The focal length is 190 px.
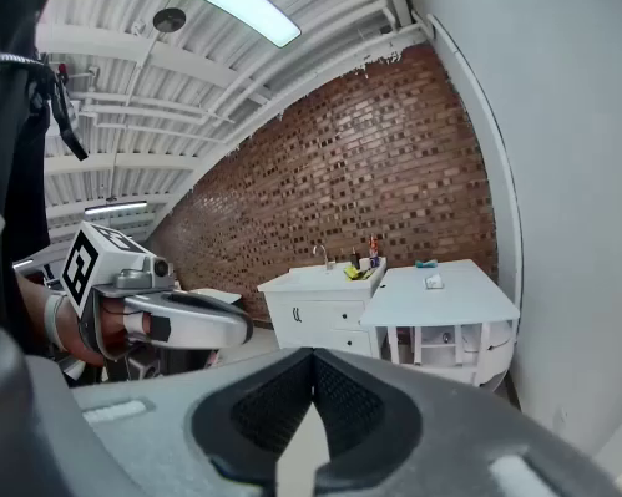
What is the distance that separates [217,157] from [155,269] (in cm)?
296.2

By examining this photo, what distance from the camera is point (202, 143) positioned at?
8.555 feet

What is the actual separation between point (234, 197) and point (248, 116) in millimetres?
1088

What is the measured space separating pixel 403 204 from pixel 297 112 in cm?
138.3

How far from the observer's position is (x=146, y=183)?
306.2 cm

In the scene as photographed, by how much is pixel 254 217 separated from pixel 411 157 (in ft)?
5.756

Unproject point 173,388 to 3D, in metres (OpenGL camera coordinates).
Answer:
(-0.049, -0.049, -0.049)

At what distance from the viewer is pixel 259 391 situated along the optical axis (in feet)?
0.206

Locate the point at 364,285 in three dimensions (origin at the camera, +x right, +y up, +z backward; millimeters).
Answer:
(322, -225, -1099)

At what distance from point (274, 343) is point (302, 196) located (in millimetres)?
1656

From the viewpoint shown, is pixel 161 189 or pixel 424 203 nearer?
pixel 424 203

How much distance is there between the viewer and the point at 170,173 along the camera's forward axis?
3098mm

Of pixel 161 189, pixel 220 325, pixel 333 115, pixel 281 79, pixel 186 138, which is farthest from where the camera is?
pixel 161 189

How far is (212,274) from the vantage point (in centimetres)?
302.0

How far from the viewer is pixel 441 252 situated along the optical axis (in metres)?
1.235

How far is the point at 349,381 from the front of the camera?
72 millimetres

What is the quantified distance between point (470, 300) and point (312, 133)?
177.4cm

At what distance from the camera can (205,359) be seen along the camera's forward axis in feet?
0.525

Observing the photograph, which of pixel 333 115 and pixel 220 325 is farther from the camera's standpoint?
pixel 333 115

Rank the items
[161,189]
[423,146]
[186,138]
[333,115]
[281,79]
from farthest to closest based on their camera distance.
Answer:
[161,189], [186,138], [281,79], [333,115], [423,146]

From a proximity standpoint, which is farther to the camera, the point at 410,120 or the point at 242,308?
the point at 242,308

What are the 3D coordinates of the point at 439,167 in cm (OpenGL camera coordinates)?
(91.8, 58.9, -114.8)

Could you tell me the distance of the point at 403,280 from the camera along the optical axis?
1055mm
